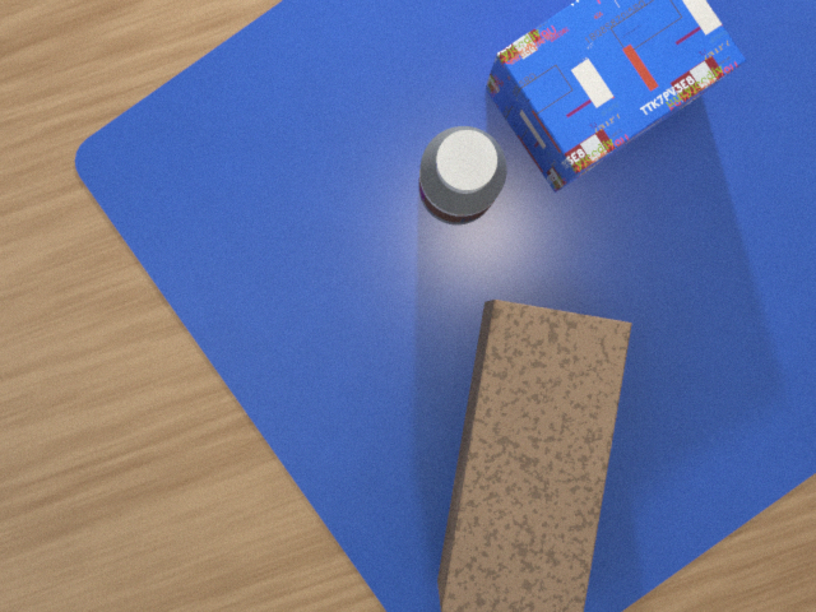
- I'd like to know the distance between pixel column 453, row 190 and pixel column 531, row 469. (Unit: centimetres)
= 15.0
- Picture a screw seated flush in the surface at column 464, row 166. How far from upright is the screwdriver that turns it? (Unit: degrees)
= 0
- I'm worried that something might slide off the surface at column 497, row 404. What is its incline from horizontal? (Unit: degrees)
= 0
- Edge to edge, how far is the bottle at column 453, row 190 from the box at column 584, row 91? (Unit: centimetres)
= 2.3
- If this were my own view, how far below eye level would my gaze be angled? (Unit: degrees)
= 89
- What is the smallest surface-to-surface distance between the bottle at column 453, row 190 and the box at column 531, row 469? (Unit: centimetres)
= 4.7
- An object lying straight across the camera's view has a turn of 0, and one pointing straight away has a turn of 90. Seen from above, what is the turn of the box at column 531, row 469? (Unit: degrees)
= 80
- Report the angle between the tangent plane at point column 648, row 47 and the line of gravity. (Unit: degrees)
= 90
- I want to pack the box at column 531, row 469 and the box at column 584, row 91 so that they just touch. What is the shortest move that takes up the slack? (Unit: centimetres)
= 7.1
